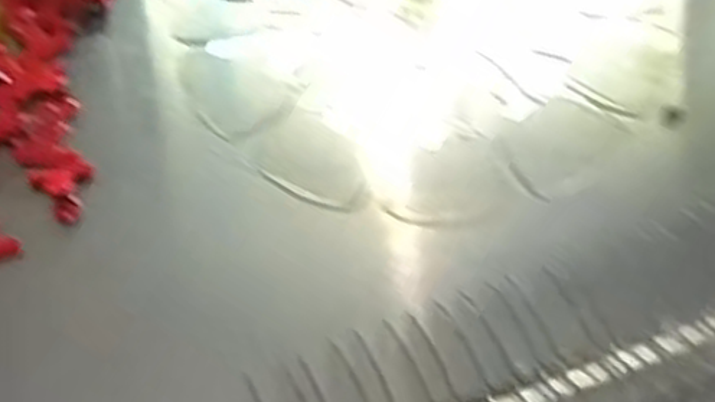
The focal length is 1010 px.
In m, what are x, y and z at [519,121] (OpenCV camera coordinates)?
(0.097, -0.047, 0.630)

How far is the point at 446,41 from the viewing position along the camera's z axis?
671 millimetres

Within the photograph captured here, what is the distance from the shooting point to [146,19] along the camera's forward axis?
677 millimetres

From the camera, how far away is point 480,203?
0.61 meters

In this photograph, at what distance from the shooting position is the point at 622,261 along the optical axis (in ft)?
1.97

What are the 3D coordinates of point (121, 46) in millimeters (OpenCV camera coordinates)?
(-156, -102, 669)

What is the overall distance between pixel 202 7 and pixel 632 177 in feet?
0.98

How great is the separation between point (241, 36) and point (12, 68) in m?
0.15

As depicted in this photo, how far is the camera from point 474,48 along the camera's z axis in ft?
2.19

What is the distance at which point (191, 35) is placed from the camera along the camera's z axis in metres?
0.68

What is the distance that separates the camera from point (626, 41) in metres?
0.67

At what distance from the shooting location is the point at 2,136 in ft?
2.04

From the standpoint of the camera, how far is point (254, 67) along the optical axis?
669 millimetres

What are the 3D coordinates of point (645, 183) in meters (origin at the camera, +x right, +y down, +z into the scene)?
(0.169, -0.009, 0.616)
